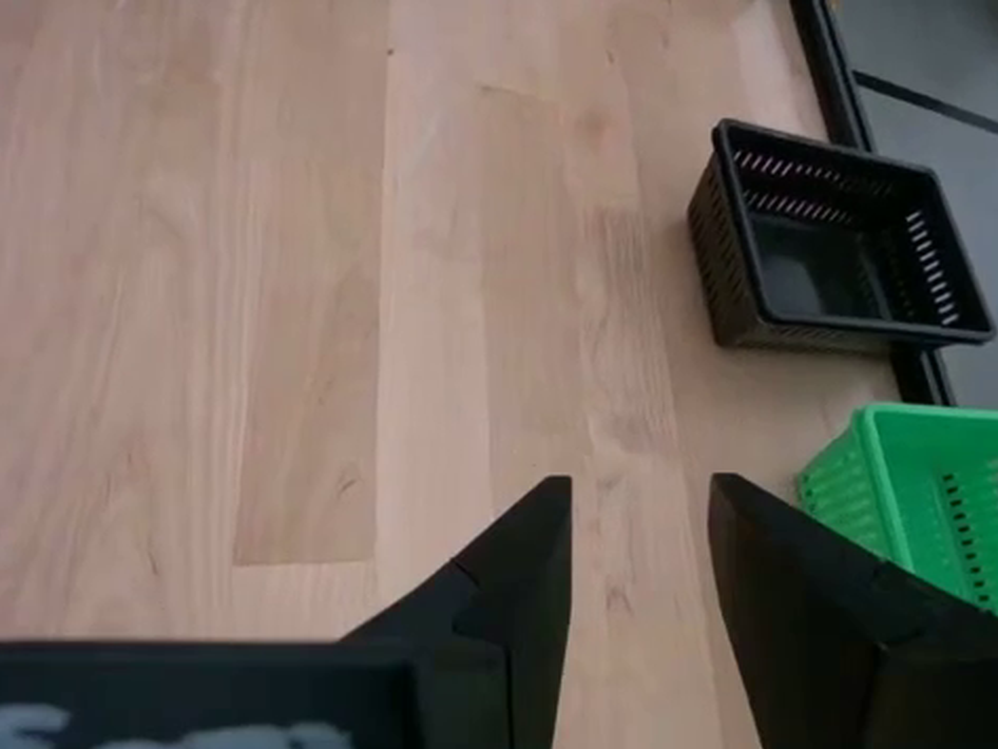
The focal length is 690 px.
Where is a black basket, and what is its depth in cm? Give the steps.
Location: (834, 266)
Endpoints: (690, 232), (962, 242)
Apparent size = √((962 - 690)² + (242 - 232)²) = 272 px
Real size ≈ 15.8 cm
Depth = focal length · real size / apparent size = 690 · 15.8 / 272 = 40.1 cm
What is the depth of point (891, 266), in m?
0.413
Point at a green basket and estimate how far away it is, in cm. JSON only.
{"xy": [933, 486], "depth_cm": 36.2}
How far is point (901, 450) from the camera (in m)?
0.335
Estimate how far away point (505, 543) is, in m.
0.079
